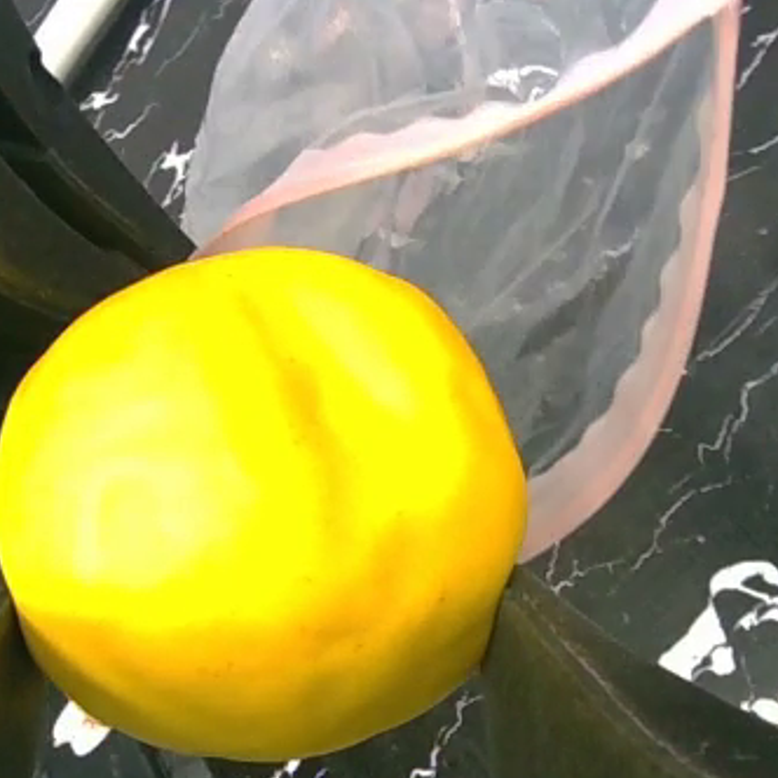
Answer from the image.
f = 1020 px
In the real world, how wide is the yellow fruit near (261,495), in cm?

I'd estimate 7 centimetres.

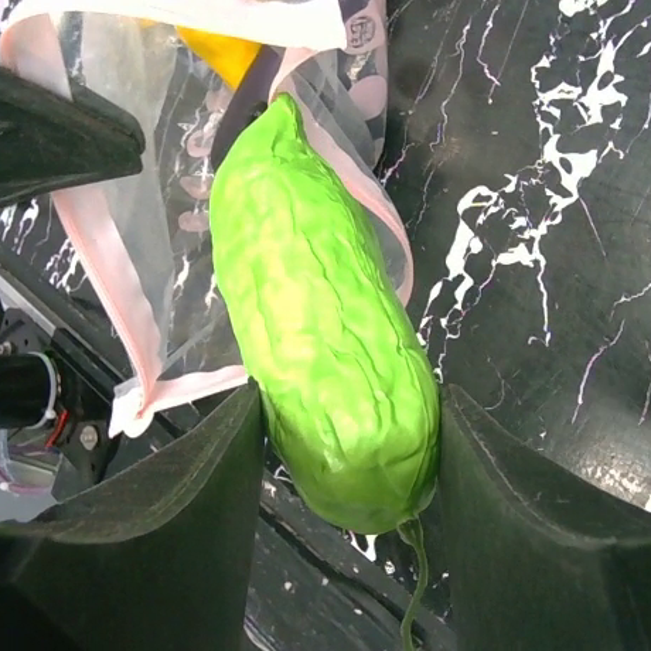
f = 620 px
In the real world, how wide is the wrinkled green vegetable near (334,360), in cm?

I'd estimate 4 centimetres.

